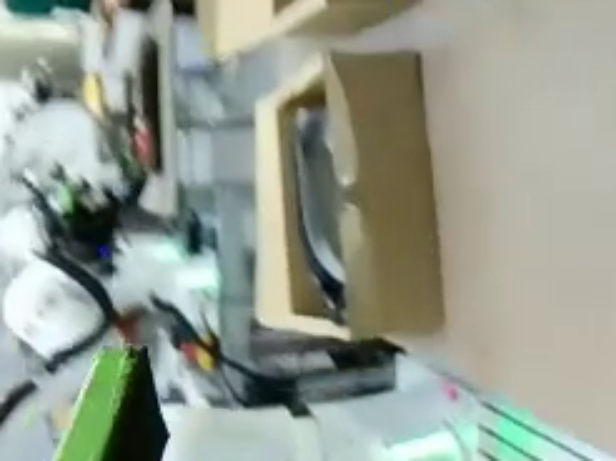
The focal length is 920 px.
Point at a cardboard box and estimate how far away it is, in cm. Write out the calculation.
Pixel: (371, 93)
Edges: (349, 56), (349, 336)
Size in the image = 336 - 56 = 280 px
Physical size ≈ 23.0 cm
Distance from the camera = focal length * physical size / size in the image = 920 * 23.0 / 280 = 75.6 cm
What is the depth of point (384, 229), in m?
0.742
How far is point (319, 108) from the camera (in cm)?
89.6
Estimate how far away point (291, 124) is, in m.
0.925
